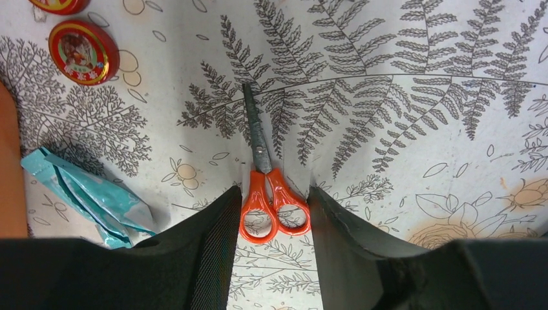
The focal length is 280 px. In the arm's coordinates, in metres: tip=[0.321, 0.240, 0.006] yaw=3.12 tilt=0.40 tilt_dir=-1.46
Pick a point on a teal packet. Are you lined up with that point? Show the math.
Teal packet: at (90, 194)
Spot straight below the gripper: (275, 192)
Gap right in the picture ≈ -0.093 m
Gap up in the picture ≈ 0.005 m
Picture right, in the arm's axes = (cos(yaw), sin(yaw)) = (cos(3.12), sin(3.12)) = (-1.000, 0.022)
Picture up, in the arm's axes = (-sin(yaw), cos(yaw)) = (-0.022, -1.000)
Move = gap right × picture right + gap up × picture up = -0.093 × (-1.000, 0.022) + 0.005 × (-0.022, -1.000) = (0.093, -0.007) m
New position = tip + move = (0.321, 0.240) + (0.093, -0.007) = (0.414, 0.233) m
Distance to move = √(0.093² + (-0.007)²) = 0.093 m
Lined up (within 0.02 m)? 0.093 ≥ 0.02, so no
